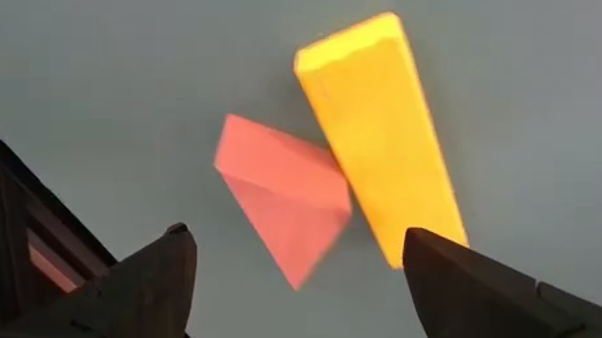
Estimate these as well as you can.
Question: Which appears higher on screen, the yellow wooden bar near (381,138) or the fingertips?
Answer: the yellow wooden bar near (381,138)

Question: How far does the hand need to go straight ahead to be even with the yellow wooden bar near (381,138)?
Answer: 2.6 cm

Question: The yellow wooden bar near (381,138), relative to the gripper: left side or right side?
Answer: right

